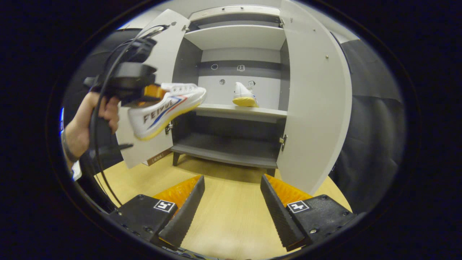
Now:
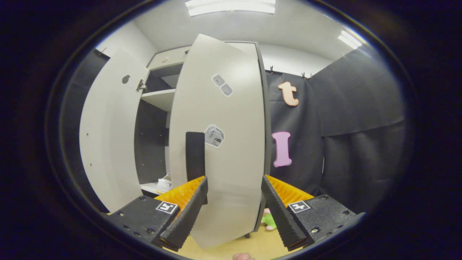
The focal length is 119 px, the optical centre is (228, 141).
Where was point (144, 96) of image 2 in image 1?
[187, 34]
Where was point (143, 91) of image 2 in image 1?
[186, 31]
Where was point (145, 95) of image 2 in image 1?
[188, 33]
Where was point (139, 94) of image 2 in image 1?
[183, 32]
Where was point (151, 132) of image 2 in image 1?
[189, 63]
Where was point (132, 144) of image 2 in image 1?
[173, 68]
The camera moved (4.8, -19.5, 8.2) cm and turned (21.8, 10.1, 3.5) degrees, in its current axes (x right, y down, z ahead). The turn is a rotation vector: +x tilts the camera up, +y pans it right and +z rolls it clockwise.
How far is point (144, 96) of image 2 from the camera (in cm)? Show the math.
Same point in image 1: (187, 34)
Lens distortion: too large to triangulate
Depth ≈ 35.1 cm
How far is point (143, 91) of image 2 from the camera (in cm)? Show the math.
Same point in image 1: (186, 31)
Lens distortion: too large to triangulate
Depth ≈ 35.2 cm
